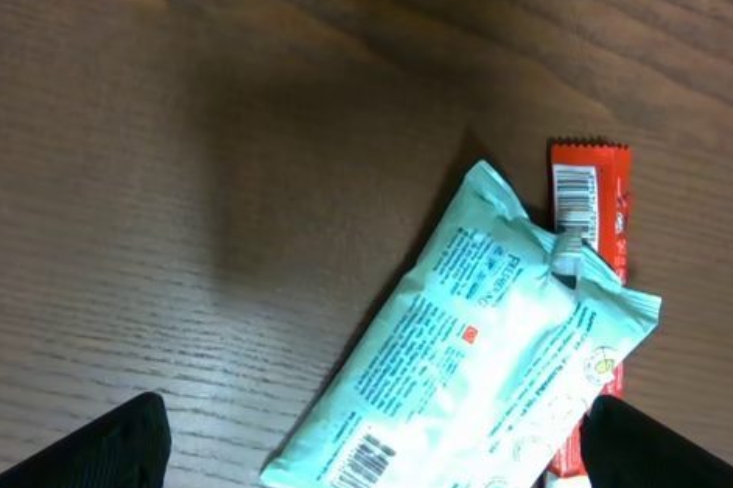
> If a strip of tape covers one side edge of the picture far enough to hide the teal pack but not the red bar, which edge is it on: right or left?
left
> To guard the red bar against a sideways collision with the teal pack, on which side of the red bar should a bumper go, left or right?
left
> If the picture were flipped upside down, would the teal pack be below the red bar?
no
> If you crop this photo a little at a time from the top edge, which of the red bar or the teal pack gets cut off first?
the red bar
